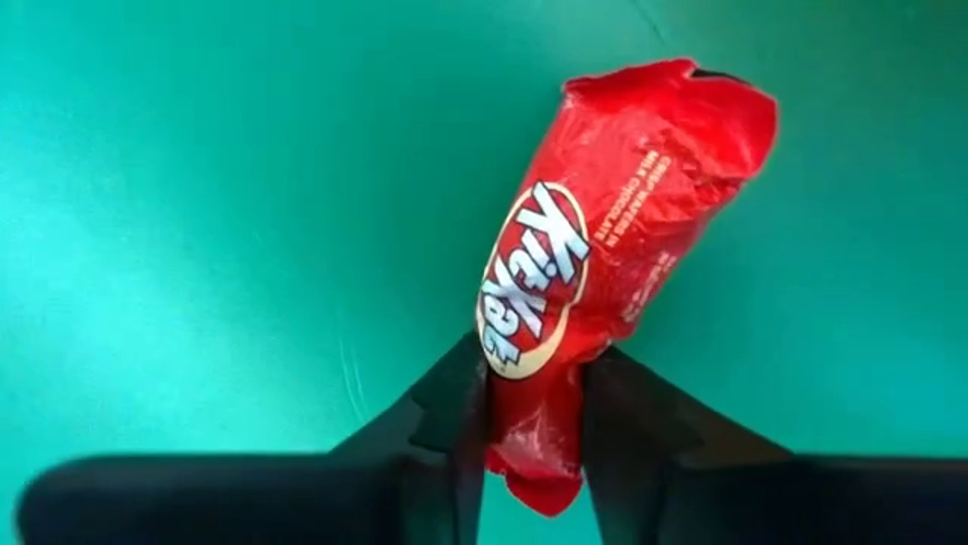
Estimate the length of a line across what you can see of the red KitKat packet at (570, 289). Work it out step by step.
True size ≈ 7.0 cm
Opposite edges: (491, 431), (696, 67)
Size in the image = √((696 − 491)² + (431 − 67)²) = 418 px
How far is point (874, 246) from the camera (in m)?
0.097
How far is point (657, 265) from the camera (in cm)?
7.9
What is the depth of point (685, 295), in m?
0.101
